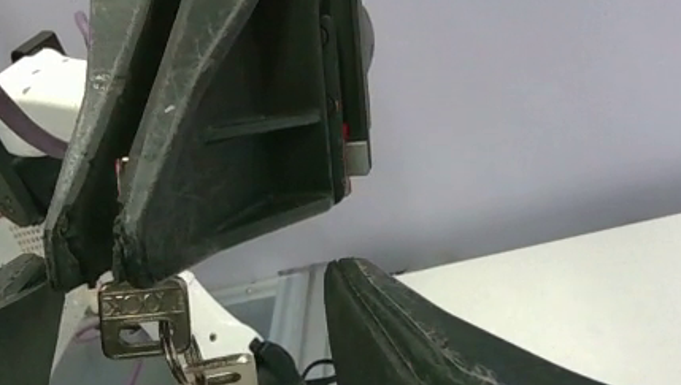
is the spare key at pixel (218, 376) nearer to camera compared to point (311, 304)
Yes.
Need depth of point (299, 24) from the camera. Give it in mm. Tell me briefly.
About 174mm.
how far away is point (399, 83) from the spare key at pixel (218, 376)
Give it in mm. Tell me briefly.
391mm or so.
